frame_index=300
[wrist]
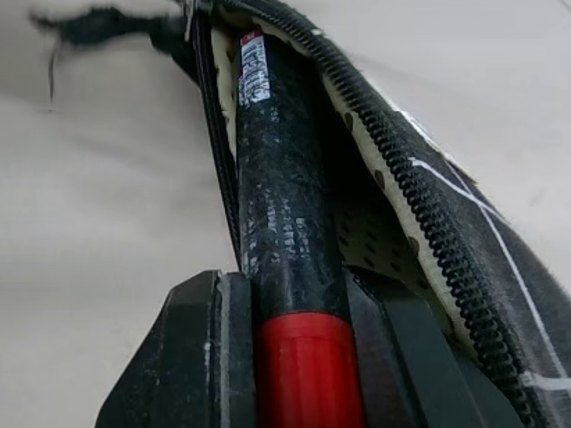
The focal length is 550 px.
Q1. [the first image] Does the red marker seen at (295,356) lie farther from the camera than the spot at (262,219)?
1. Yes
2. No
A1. 2.

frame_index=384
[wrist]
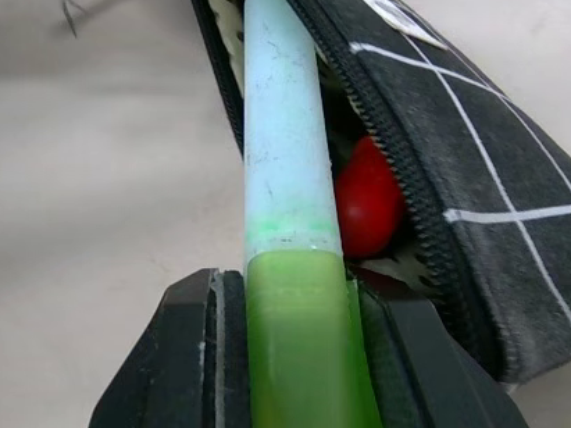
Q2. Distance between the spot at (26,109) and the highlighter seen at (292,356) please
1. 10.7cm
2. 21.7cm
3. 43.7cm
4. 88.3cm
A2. 2.

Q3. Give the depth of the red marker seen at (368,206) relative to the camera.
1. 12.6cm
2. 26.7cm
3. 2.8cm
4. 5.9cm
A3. 1.

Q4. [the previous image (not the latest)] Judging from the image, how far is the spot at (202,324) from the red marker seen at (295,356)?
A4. 1.3cm

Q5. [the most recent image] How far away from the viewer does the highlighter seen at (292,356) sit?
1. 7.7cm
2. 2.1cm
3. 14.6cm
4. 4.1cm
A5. 1.

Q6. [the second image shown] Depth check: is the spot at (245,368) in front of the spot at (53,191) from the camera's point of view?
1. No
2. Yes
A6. 2.

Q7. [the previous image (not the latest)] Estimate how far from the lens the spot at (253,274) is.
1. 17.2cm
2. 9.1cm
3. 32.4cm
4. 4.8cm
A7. 2.

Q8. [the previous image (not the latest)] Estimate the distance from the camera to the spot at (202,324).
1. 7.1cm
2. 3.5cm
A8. 1.

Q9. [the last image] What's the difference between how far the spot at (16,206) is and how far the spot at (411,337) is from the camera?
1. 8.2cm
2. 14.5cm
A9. 2.

